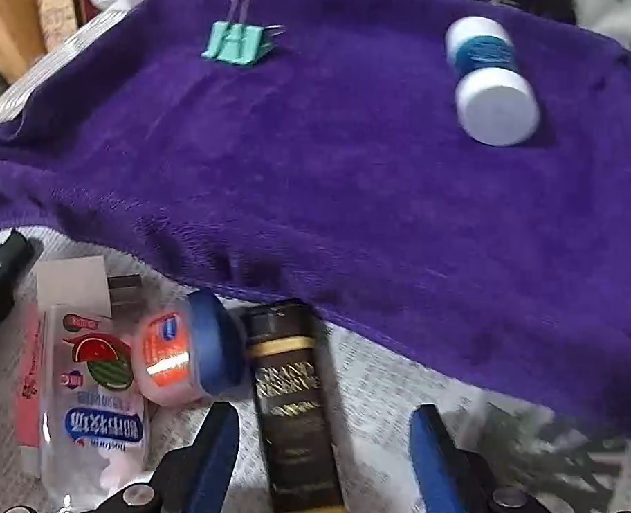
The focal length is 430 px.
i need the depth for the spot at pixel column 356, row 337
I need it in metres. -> Approx. 0.143 metres.
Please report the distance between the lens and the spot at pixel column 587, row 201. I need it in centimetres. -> Approx. 16.1 centimetres.
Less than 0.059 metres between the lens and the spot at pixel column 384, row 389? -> No.
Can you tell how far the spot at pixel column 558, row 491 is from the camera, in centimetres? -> Approx. 10.4 centimetres.
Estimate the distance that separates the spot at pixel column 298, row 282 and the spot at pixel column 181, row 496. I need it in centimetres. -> Approx. 7.4 centimetres.
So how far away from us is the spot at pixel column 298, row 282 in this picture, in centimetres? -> Approx. 13.1 centimetres.
